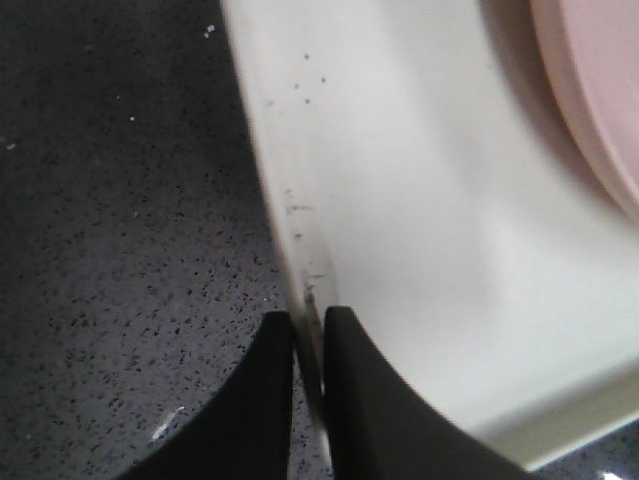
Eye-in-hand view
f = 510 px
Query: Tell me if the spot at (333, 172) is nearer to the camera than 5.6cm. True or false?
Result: False
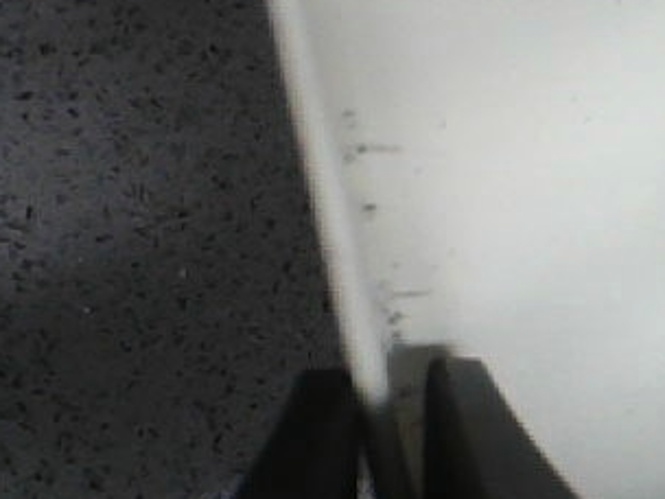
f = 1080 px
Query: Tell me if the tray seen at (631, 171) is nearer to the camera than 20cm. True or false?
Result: True
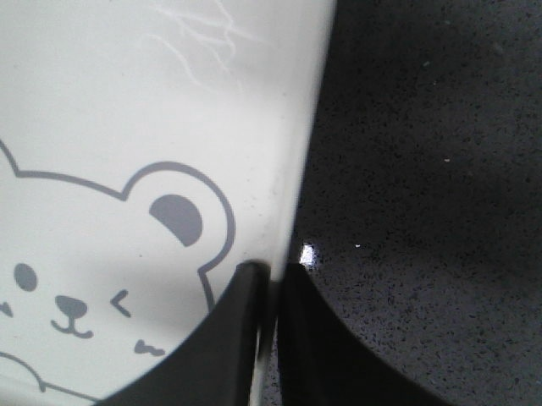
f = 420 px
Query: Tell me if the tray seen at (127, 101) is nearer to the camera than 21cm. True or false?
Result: True
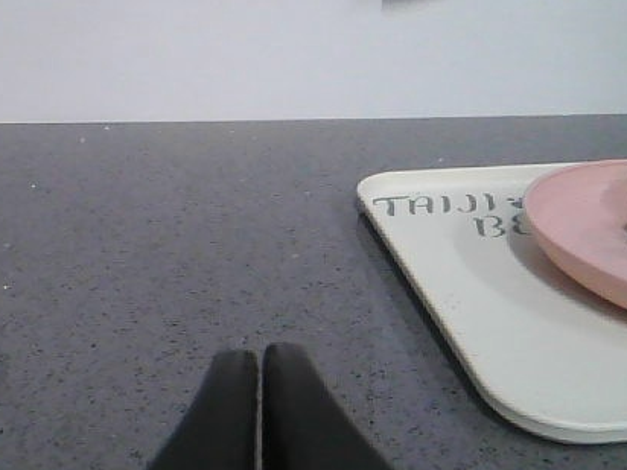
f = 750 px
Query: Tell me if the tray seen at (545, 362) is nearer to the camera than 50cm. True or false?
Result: True
